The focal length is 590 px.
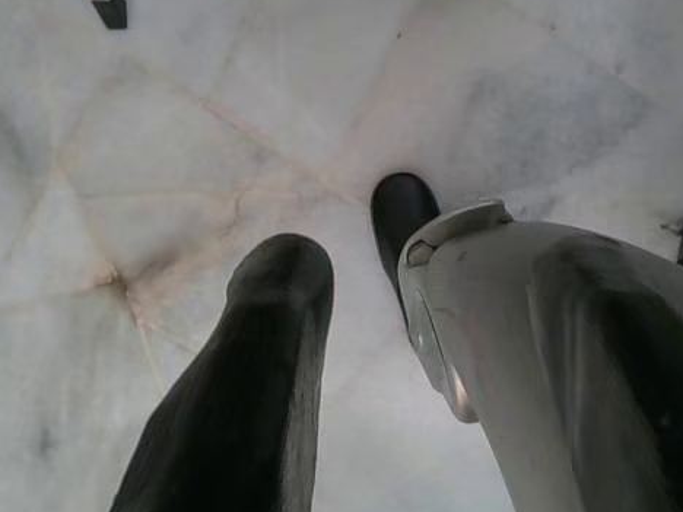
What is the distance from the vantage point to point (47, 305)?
0.642 meters

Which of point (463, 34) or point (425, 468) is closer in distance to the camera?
point (463, 34)

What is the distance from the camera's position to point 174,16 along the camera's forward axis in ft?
1.874

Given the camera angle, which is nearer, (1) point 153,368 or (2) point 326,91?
(2) point 326,91

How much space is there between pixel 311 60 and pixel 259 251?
509mm

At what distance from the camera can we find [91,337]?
64.3cm

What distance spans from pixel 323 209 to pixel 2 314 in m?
0.363

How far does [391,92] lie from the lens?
56.7 centimetres

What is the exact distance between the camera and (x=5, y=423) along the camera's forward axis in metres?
0.671

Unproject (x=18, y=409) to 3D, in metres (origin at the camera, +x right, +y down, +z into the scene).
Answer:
(-0.351, 0.167, 0.666)

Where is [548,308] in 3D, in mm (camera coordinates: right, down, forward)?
(32, 8, 90)

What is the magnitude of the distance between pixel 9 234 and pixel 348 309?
36.1 centimetres

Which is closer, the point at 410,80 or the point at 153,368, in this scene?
the point at 410,80

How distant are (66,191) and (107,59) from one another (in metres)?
0.141

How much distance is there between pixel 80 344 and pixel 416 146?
411 millimetres

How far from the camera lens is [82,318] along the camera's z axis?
0.641 m

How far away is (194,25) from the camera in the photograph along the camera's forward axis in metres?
0.571

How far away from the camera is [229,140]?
591 mm

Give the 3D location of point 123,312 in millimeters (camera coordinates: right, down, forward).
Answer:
(-228, 60, 635)

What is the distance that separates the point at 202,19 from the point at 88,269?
280 mm

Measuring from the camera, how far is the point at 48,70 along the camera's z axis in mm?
594
